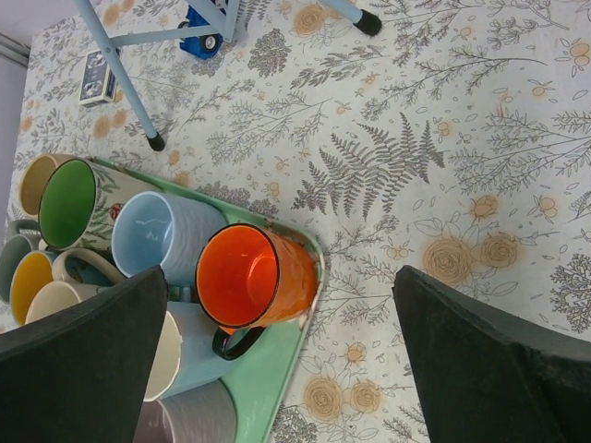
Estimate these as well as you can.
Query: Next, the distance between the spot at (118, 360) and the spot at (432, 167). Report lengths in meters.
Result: Roughly 0.328 meters.
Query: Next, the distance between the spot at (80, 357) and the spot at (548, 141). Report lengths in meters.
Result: Roughly 0.366 meters.
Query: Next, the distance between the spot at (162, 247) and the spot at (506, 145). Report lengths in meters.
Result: Roughly 0.359 meters.
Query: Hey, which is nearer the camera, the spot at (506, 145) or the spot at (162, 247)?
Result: Should be the spot at (506, 145).
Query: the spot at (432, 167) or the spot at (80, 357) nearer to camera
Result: Pretty sure it's the spot at (80, 357).
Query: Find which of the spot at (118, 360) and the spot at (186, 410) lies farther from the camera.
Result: The spot at (186, 410) is the more distant one.
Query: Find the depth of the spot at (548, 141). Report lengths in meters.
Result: The depth is 0.332 meters.
